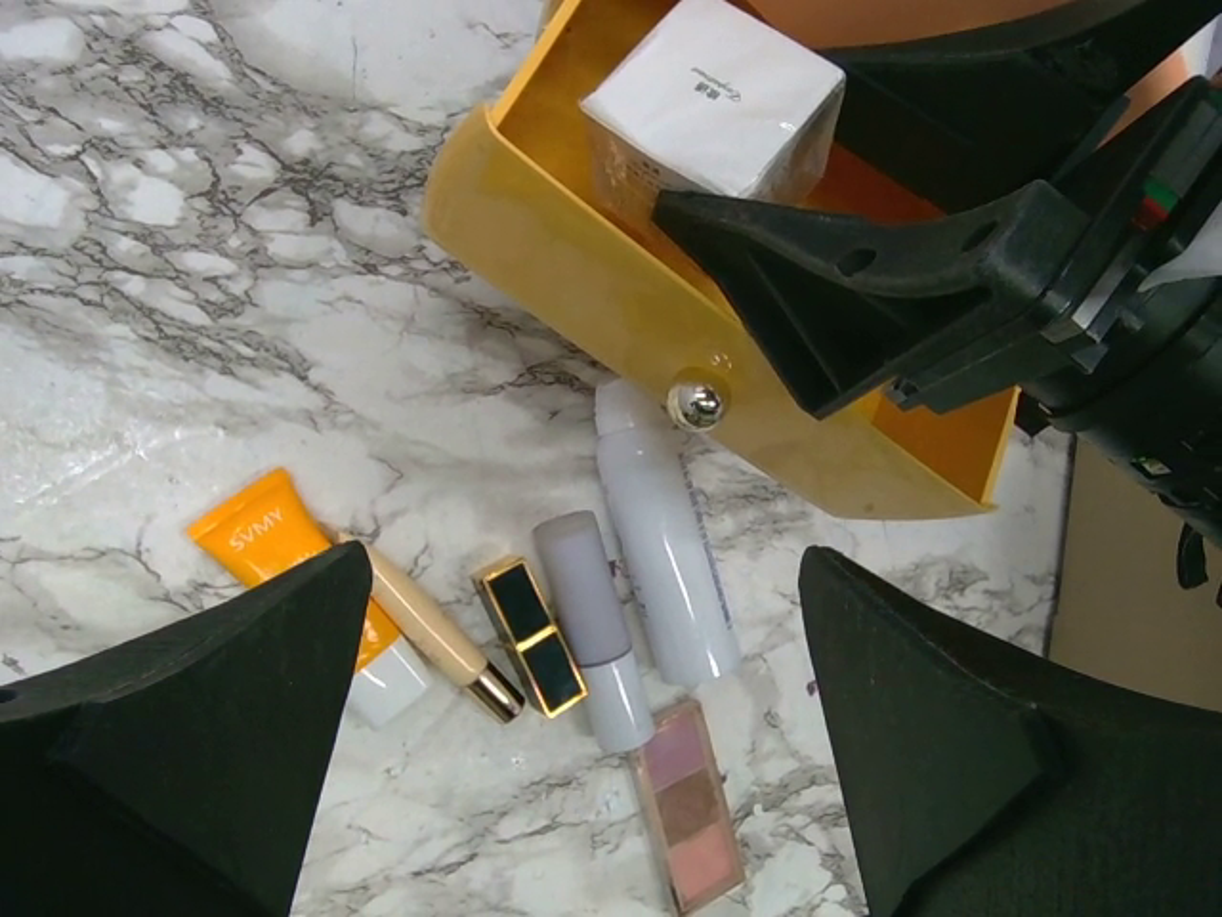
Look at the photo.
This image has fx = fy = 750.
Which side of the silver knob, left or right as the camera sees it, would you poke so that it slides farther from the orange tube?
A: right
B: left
B
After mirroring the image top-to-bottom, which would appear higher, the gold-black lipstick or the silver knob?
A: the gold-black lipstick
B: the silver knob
A
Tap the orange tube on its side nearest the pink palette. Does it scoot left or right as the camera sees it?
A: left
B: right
A
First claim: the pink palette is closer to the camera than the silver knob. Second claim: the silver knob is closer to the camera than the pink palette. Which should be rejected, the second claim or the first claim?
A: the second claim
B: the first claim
B
